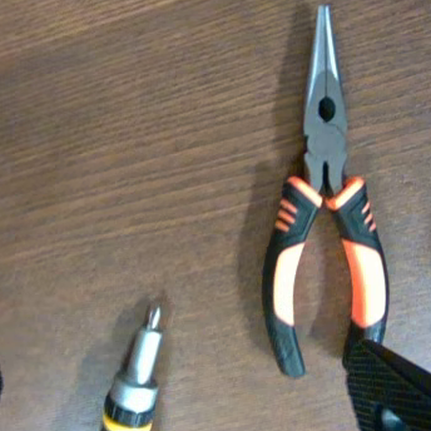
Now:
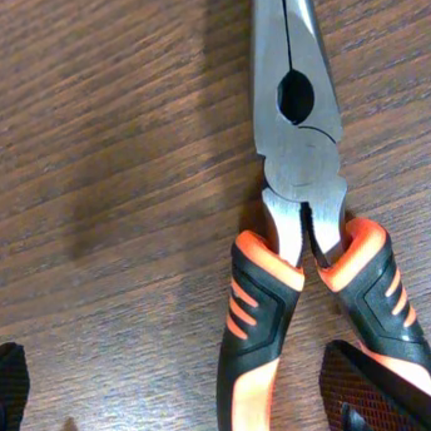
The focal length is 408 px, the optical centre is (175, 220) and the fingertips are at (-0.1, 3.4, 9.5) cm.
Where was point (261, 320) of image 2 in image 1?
[298, 219]
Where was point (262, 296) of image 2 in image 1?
[300, 206]
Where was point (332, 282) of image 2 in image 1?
[335, 203]
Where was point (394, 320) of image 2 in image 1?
[364, 225]
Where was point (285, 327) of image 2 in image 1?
[309, 226]
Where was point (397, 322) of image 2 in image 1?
[366, 227]
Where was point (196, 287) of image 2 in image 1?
[256, 211]
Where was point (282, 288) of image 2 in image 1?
[310, 204]
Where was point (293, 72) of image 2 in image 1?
[326, 97]
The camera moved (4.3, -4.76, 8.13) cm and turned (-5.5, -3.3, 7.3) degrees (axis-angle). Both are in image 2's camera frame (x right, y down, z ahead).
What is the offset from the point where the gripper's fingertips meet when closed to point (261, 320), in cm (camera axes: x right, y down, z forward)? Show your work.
In image 1: (298, 219)
Lens distortion: small
Without the rotation = (298, 219) rotated by (5.5, 3.3, -7.3) degrees = (321, 162)
Parallax in y = 162 - 320 = -158 px
Pixels from centre = 162 - 220 = -58 px
Depth = (focal length * move down - pixels from centre * move ahead) / parallax = (408 * (-4.76) - (-58) * 8.13) / (-158) = (-1942.08 - (-471.54)) / (-158) = -1470.54 / (-158) = 9.3 cm
Right of the camera = (x - centre x) * depth / focal length = (261 - 175) * 9.3 / 408 = 2.0 cm
Down from the camera = (y - centre y) * depth / focal length = (320 - 220) * 9.3 / 408 = 2.3 cm
Offset = (right, down, depth) - fingertips = (2.0, 2.3, 9.3) - (-0.1, 3.4, 9.5) = (2.1, -1.1, -0.2) cm
Between the fingers? maybe
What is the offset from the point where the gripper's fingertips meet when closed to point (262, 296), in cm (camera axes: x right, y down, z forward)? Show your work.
In image 1: (300, 206)
Lens distortion: small
Without the rotation = (300, 206) rotated by (5.5, 3.3, -7.3) degrees = (322, 148)
Parallax in y = 148 - 296 = -148 px
Pixels from centre = 148 - 220 = -72 px
Depth = (focal length * move down - pixels from centre * move ahead) / parallax = (408 * (-4.76) - (-72) * 8.13) / (-148) = (-1942.08 - (-585.36)) / (-148) = -1356.72 / (-148) = 9.2 cm
Right of the camera = (x - centre x) * depth / focal length = (262 - 175) * 9.2 / 408 = 2.0 cm
Down from the camera = (y - centre y) * depth / focal length = (296 - 220) * 9.2 / 408 = 1.7 cm
Offset = (right, down, depth) - fingertips = (2.0, 1.7, 9.2) - (-0.1, 3.4, 9.5) = (2.1, -1.7, -0.3) cm
Between the fingers? maybe
